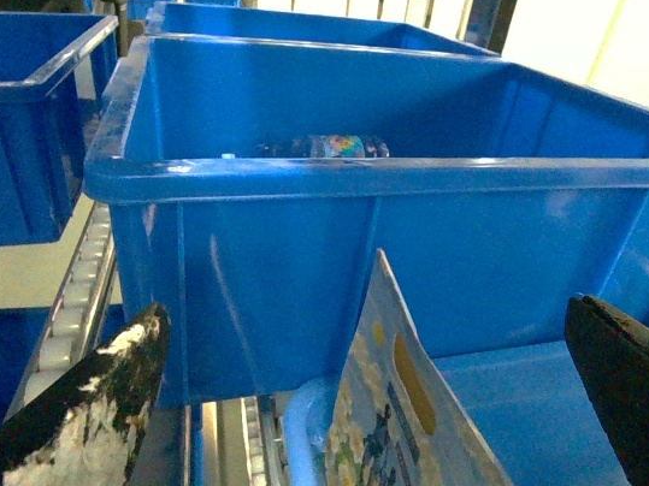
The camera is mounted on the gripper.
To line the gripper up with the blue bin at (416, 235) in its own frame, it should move 0.040 meters right and 0.084 meters down.
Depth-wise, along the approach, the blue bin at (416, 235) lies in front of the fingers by 0.154 meters.
